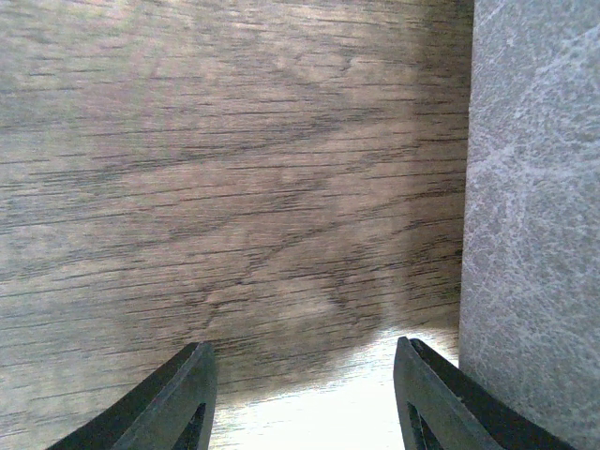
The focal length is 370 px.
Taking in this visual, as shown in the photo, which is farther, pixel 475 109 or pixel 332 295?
pixel 332 295

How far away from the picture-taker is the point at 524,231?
68 millimetres

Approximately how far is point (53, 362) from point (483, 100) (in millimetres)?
117

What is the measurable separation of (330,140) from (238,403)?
7.6 centimetres

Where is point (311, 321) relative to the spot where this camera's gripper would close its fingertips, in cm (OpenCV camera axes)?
(0.2, -0.9, 0.7)

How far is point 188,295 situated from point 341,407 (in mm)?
55

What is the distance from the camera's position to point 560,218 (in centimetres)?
6.0

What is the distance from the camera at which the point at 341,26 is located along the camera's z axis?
3.71 inches

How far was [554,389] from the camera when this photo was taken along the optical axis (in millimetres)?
62

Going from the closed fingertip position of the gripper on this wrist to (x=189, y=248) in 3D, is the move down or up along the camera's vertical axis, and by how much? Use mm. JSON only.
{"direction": "up", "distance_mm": 29}

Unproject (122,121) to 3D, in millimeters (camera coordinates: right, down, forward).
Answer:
(-43, -26, 87)

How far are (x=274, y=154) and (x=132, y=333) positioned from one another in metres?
0.06

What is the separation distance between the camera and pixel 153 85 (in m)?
0.09

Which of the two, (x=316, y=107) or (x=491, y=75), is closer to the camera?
(x=491, y=75)

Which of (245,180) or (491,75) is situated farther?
(245,180)

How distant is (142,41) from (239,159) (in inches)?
1.39

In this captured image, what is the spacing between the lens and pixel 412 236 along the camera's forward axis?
10.5 centimetres

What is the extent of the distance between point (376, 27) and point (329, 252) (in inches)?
2.40

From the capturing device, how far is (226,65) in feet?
0.30

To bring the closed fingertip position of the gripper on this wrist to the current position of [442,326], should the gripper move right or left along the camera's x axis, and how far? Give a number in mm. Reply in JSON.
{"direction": "right", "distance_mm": 41}

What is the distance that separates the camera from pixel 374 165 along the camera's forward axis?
0.329 ft

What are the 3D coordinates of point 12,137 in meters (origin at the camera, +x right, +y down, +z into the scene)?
(-0.067, -0.021, 0.083)

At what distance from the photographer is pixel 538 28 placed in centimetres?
6.3

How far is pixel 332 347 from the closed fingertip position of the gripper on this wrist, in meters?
0.01

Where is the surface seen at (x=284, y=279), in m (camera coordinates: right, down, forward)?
(-0.005, 0.014, 0.099)
